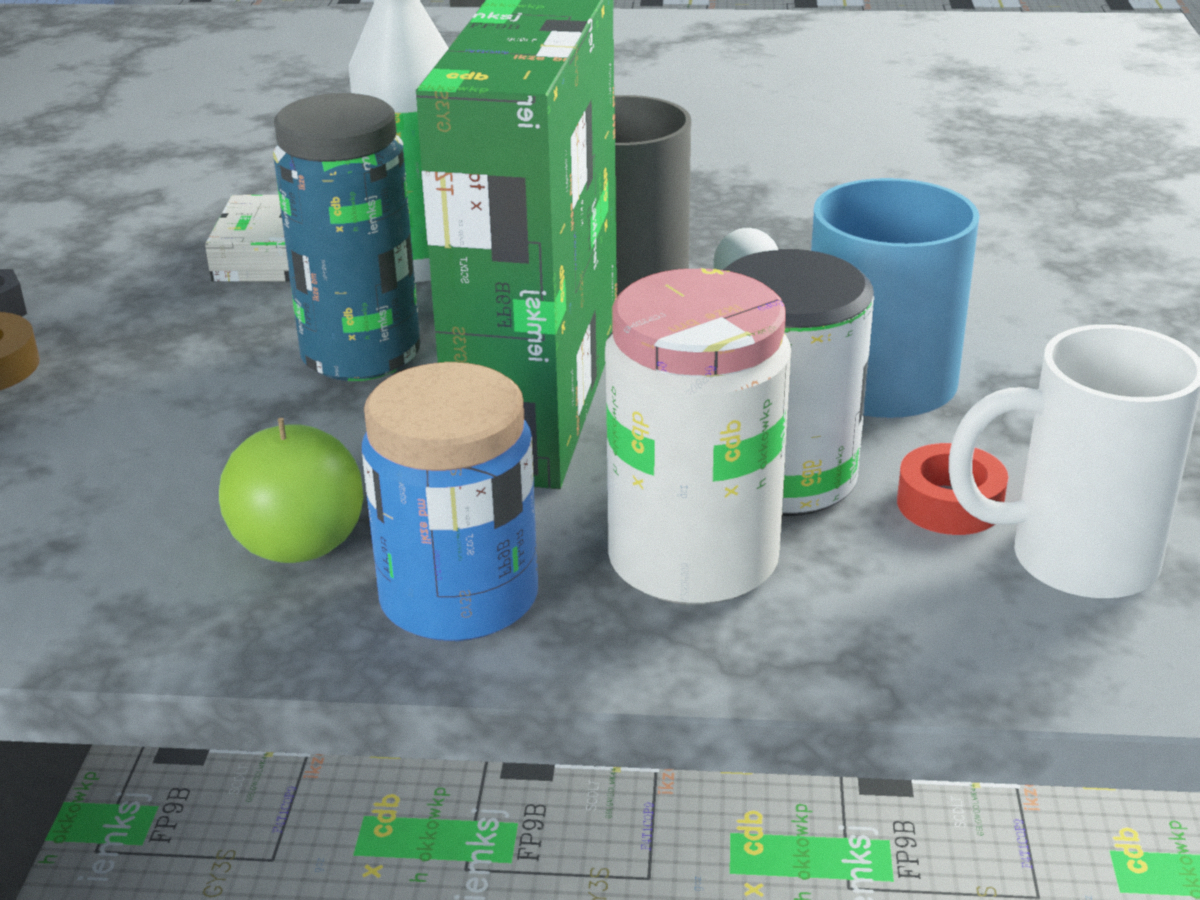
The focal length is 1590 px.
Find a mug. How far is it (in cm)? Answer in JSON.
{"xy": [1093, 458], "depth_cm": 67.2}
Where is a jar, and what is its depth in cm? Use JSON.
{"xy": [347, 235], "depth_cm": 82.4}
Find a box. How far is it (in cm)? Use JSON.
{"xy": [525, 207], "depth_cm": 70.5}
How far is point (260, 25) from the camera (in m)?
1.403
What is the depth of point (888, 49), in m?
1.324
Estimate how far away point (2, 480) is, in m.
0.801
